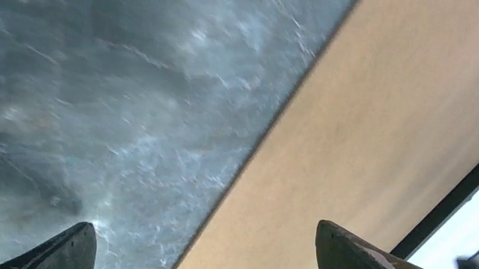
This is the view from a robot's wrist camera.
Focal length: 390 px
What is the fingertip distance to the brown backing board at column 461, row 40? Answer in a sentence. The distance separating the brown backing board from the fingertips is 17.6 centimetres.
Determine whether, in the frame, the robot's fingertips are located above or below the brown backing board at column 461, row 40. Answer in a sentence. The robot's fingertips appear below the brown backing board at column 461, row 40 in the frame.
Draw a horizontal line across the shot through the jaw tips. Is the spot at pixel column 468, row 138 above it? Yes.
